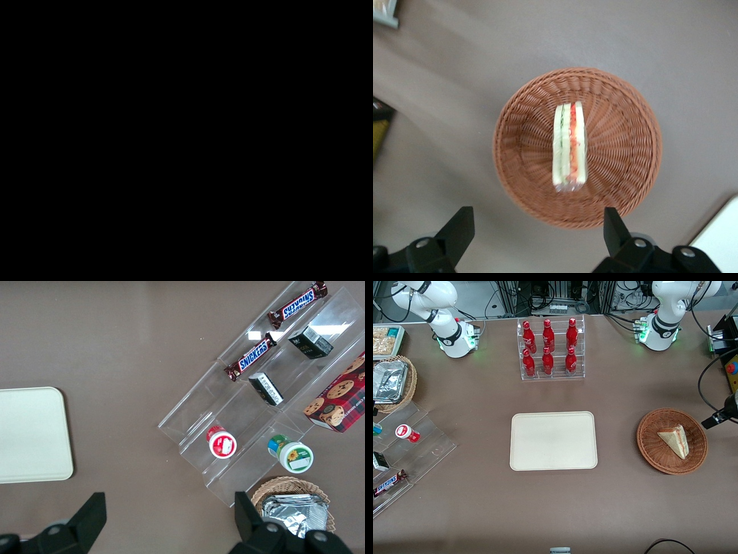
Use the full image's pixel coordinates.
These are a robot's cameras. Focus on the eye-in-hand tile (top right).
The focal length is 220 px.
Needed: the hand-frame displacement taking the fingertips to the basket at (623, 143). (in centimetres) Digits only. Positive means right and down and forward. [13.8, -0.3, 25.4]
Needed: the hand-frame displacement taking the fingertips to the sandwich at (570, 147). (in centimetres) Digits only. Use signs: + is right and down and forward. [3.4, -1.0, 18.1]
